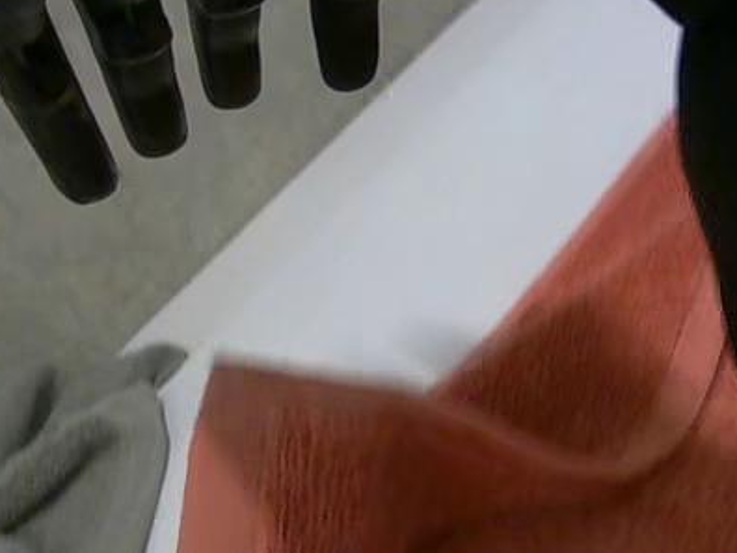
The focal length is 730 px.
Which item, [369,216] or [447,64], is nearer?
[369,216]

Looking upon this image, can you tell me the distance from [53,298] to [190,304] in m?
0.120

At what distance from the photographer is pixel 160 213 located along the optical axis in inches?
24.05

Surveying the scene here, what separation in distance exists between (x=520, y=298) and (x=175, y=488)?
0.180 m

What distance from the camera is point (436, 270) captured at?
12.52 inches

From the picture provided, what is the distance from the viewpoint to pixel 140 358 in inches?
18.43

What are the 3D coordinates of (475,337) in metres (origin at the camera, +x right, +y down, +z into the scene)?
(0.038, 0.022, 0.259)

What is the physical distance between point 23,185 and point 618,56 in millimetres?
440

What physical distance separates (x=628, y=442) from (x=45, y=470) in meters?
0.286

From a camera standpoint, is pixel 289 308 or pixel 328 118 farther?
pixel 328 118

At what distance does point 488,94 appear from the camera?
44.9 centimetres

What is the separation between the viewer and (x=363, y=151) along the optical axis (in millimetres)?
550

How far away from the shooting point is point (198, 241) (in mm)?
626

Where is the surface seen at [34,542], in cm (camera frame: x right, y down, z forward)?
(-15.6, 12.4, 32.7)

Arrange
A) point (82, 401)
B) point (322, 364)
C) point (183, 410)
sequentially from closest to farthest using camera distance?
point (322, 364)
point (183, 410)
point (82, 401)

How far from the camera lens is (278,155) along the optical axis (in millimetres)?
642

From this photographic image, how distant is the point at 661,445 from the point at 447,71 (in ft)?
1.419

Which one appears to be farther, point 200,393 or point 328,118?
point 328,118

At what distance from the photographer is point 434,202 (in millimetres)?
378

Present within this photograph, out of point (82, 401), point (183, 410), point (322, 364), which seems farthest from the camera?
point (82, 401)

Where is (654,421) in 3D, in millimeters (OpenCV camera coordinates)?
(72, 37, 181)

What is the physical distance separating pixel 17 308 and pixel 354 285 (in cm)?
34.6

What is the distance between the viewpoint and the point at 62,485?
1.163 feet
